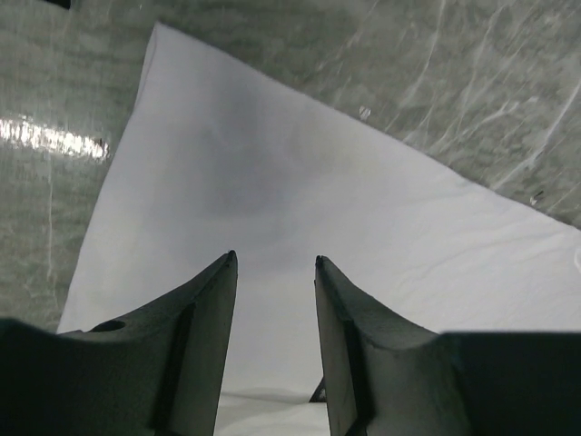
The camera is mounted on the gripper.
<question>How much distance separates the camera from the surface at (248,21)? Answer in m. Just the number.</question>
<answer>0.148</answer>
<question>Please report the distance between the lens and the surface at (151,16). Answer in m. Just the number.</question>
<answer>0.136</answer>
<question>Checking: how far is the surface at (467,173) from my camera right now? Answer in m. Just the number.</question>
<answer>0.234</answer>
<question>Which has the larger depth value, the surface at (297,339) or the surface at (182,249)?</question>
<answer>surface at (297,339)</answer>
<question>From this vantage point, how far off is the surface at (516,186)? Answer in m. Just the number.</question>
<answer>0.256</answer>
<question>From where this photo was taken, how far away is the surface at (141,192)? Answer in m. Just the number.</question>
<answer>0.170</answer>
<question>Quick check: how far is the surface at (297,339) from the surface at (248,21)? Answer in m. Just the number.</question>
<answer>0.208</answer>
